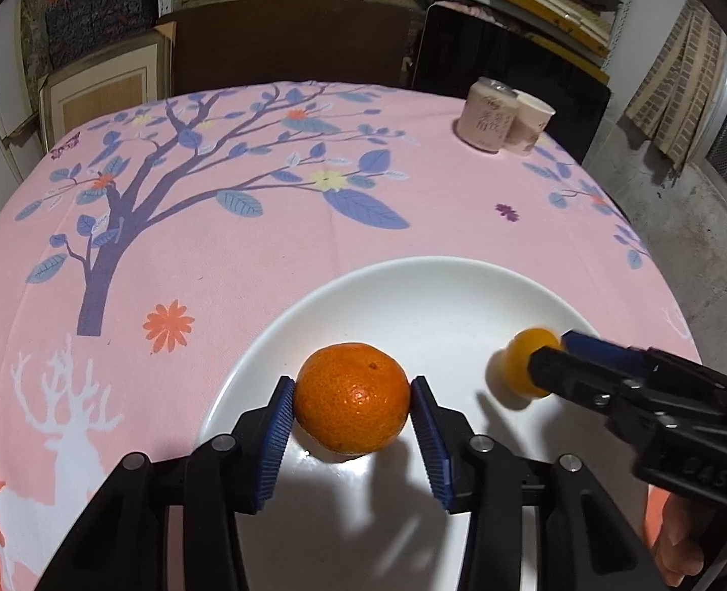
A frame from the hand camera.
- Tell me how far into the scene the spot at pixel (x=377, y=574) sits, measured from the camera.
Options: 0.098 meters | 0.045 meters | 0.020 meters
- 0.098 meters
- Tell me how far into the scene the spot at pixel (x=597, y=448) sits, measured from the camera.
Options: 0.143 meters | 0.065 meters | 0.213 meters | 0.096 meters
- 0.143 meters
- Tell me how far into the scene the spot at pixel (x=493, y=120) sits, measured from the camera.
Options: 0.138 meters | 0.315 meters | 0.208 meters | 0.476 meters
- 0.315 meters
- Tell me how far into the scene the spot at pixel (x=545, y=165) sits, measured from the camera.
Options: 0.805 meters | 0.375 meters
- 0.375 meters
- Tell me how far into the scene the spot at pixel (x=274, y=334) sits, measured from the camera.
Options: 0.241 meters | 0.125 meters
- 0.125 meters
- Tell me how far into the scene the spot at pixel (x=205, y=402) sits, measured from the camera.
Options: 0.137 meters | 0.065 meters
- 0.137 meters
